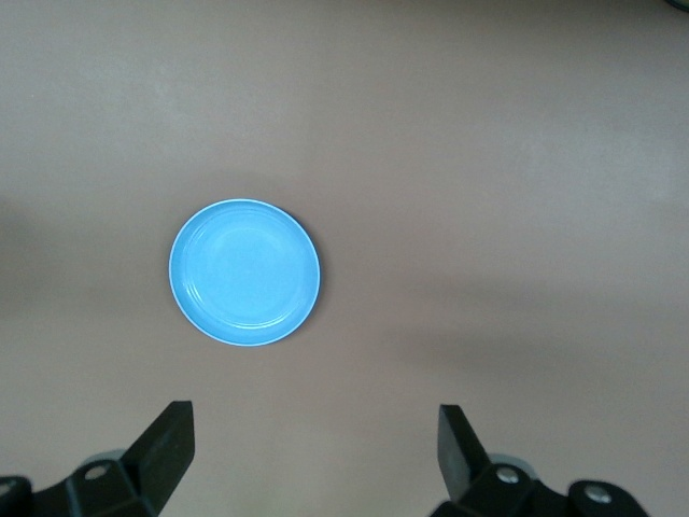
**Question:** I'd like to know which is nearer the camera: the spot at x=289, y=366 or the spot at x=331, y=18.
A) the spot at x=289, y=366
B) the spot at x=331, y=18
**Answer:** B

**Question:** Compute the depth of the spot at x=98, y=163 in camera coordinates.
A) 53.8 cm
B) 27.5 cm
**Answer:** A

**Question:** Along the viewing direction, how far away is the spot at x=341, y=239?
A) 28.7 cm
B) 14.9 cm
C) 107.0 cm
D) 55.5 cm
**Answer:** D

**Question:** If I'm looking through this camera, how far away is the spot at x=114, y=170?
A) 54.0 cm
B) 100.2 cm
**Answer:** A

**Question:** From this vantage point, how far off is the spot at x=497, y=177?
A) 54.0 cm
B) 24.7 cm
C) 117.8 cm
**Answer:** A

